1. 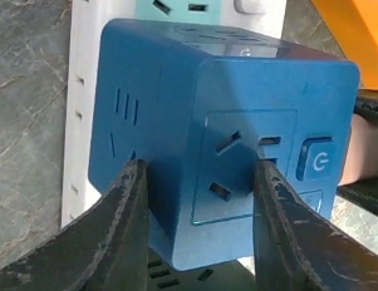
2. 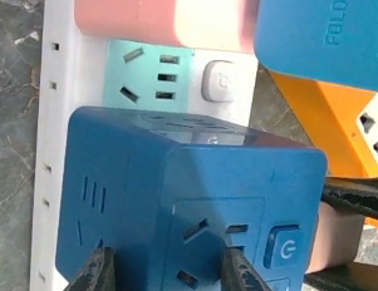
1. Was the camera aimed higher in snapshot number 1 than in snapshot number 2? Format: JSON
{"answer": "no"}
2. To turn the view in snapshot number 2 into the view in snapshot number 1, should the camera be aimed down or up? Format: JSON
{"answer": "down"}
